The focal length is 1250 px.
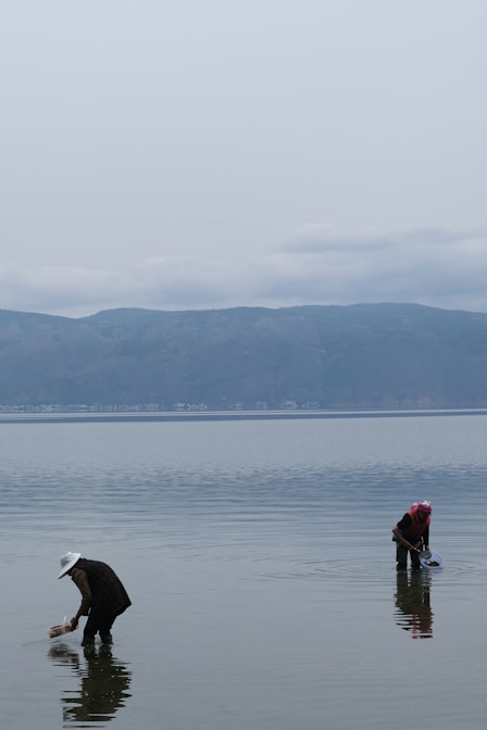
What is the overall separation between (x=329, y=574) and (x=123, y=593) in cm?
963

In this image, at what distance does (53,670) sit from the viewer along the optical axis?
17.1m

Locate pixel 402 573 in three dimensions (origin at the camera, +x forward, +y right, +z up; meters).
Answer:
(26.40, 3.36, -4.41)

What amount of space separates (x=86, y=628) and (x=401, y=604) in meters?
6.59

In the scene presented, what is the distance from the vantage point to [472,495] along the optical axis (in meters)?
52.0

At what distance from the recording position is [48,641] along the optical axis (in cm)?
1938

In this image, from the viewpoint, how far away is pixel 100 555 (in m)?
32.1

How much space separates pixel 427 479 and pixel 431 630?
150 ft

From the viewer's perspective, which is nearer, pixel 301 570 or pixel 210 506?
pixel 301 570

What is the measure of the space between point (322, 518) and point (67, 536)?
9159 mm

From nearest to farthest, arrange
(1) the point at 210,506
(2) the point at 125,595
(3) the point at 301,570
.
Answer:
(2) the point at 125,595 → (3) the point at 301,570 → (1) the point at 210,506

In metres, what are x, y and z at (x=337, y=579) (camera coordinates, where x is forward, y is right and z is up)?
(26.46, 1.99, -4.56)

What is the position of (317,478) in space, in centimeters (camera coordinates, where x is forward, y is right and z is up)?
(6747, 402, -617)

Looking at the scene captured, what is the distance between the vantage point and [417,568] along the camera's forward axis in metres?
26.7

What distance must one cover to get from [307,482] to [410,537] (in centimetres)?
3679

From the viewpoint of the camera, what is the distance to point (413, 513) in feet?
88.3

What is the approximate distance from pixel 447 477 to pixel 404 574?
40968 millimetres

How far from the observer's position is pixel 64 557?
18022mm

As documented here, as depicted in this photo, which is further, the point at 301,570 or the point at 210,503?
the point at 210,503

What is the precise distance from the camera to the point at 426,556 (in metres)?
27.2

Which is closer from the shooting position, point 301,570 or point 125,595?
point 125,595

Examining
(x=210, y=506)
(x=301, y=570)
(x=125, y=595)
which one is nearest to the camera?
(x=125, y=595)

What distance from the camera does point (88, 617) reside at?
18610 mm
